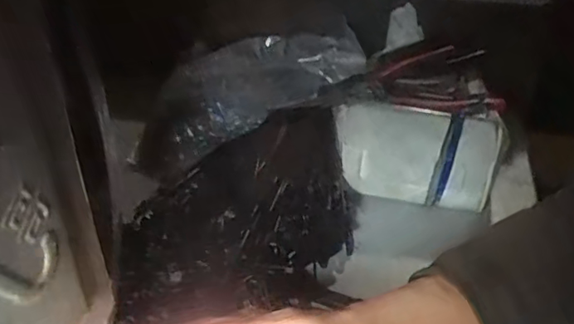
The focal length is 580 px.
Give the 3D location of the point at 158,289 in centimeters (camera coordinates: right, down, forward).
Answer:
(-8.4, 8.4, 37.9)

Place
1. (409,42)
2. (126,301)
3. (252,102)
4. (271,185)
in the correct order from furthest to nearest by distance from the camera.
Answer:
(409,42) > (252,102) > (271,185) > (126,301)

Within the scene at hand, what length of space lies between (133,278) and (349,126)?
0.194 metres

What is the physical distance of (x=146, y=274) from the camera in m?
0.383

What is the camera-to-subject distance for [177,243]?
40.1 cm

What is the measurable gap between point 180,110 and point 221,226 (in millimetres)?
124

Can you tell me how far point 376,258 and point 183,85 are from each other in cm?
22.0

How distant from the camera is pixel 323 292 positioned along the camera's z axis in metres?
0.384

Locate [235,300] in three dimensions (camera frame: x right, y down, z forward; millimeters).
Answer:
(-34, 91, 378)

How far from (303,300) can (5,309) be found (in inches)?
10.76

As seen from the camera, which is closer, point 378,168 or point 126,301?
point 126,301

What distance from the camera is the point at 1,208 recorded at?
117 millimetres

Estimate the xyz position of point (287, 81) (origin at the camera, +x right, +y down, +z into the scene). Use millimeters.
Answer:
(0, -68, 488)

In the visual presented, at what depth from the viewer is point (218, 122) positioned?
1.604 ft

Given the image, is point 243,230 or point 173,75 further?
point 173,75

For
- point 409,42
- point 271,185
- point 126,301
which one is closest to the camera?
point 126,301

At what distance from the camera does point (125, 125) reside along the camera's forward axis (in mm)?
545

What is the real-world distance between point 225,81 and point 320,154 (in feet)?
0.362

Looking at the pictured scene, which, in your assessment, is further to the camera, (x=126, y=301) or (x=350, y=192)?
(x=350, y=192)

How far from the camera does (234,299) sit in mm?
378

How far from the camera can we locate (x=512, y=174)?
48.7 cm

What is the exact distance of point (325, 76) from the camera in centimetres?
49.0

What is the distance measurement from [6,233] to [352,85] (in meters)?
0.399
